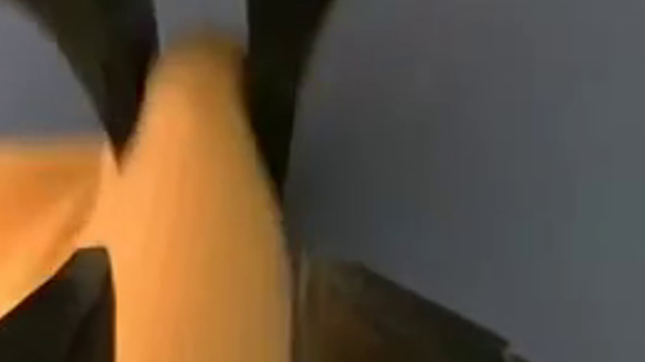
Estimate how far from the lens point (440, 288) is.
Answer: Estimated at 219 millimetres.
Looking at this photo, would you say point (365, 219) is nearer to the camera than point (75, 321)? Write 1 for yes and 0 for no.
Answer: 0
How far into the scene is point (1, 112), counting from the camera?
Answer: It's 285 millimetres away.
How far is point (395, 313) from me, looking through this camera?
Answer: I'd estimate 89 millimetres.
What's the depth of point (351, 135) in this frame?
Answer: Approximately 252 millimetres.
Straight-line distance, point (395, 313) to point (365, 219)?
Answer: They're about 146 millimetres apart.
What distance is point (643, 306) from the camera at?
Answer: Its depth is about 209 millimetres.
